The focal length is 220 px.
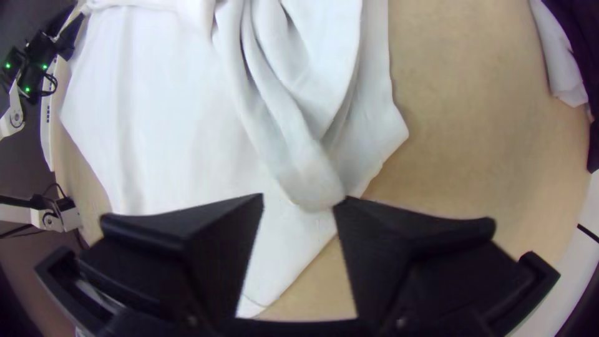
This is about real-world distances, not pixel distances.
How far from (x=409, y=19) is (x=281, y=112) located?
0.11 m

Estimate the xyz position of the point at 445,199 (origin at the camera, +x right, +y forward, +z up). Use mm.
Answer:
(104, 124, -40)

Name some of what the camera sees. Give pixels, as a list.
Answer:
- rumpled turned-back sleeve (306, 156)

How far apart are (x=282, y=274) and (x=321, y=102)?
141 millimetres

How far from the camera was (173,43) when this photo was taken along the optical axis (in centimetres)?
15.3

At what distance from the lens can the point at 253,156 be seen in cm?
14.8

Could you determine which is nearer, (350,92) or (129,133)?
(350,92)

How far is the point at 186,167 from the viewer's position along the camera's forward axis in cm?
16.4

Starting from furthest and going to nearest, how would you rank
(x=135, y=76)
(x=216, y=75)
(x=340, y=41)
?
(x=135, y=76), (x=216, y=75), (x=340, y=41)

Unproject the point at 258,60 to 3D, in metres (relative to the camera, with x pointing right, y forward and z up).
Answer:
(-0.026, 0.122, 0.050)

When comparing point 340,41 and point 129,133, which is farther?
point 129,133

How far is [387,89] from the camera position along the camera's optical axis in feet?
0.41

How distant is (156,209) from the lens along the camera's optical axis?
0.18 m

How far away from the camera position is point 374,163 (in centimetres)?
12.5

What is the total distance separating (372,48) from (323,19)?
0.120ft

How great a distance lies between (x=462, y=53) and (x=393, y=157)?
0.09 metres

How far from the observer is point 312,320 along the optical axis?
0.515ft

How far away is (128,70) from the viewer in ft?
0.55
